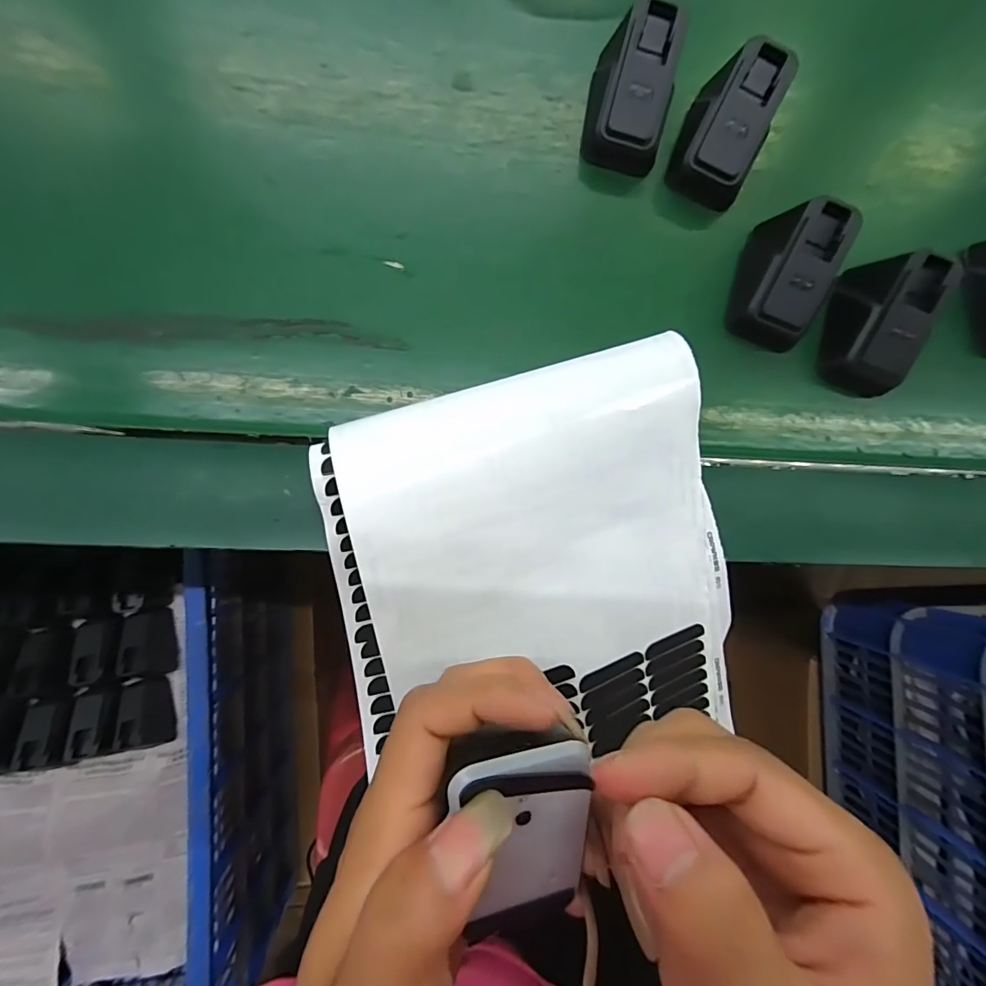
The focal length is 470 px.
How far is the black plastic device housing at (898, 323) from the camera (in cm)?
25.4
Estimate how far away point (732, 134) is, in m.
0.237
